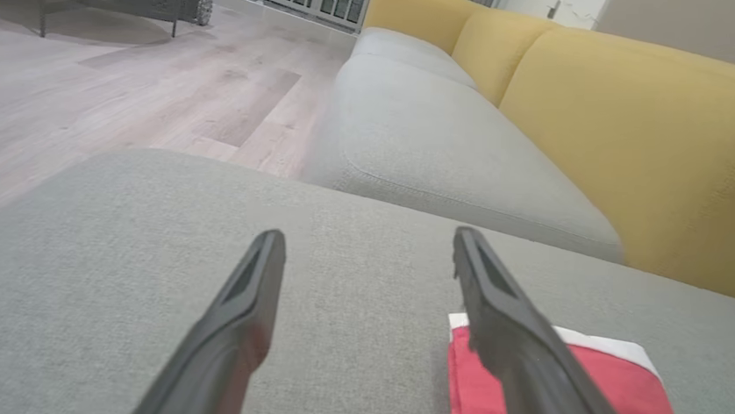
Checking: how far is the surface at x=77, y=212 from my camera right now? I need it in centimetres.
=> 34.0
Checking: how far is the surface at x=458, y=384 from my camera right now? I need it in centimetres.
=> 24.6
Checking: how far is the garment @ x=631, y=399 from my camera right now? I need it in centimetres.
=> 24.5
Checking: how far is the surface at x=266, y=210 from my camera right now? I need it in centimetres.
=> 41.0
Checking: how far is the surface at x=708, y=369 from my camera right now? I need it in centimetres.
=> 37.9
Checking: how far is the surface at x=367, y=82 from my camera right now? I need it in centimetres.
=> 115.0
